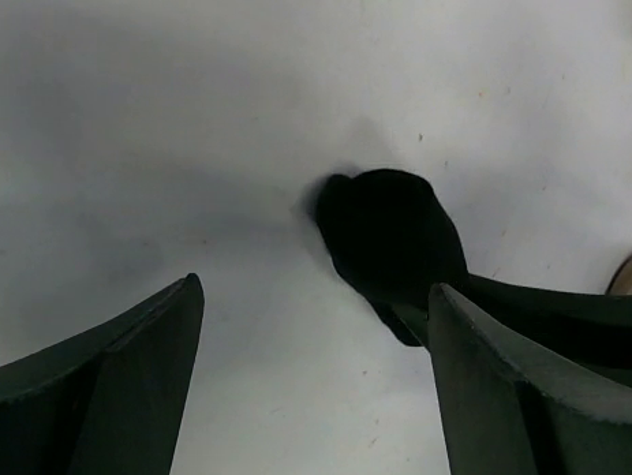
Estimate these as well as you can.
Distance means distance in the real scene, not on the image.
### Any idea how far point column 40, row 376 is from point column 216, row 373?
~14.8 centimetres

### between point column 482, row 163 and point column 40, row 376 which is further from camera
point column 482, row 163

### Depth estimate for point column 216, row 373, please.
~22.5 centimetres

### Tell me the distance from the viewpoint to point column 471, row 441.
~10.2 centimetres

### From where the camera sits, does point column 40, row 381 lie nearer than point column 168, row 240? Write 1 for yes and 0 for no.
1

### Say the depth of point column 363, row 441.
~30.8 centimetres

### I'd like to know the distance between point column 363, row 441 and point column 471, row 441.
~22.1 centimetres

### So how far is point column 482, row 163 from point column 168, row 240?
~17.2 centimetres

